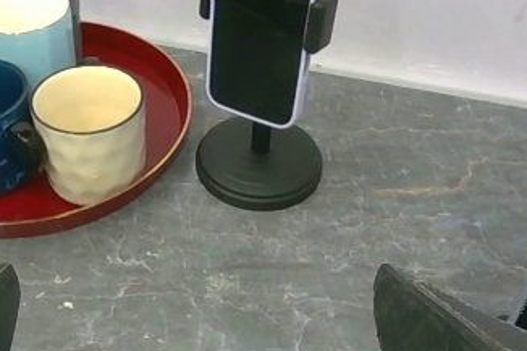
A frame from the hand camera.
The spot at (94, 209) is 22 millimeters above the table.
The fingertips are 269 millimeters off the table.
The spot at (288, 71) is 143 millimeters above the table.
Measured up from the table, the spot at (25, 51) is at 99 millimeters.
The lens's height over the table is 390 millimeters.
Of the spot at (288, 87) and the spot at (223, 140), the spot at (223, 140) is lower.
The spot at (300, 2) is 191 millimeters above the table.
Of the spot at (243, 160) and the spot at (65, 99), the spot at (65, 99) is higher.
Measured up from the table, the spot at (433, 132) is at 0 millimeters.
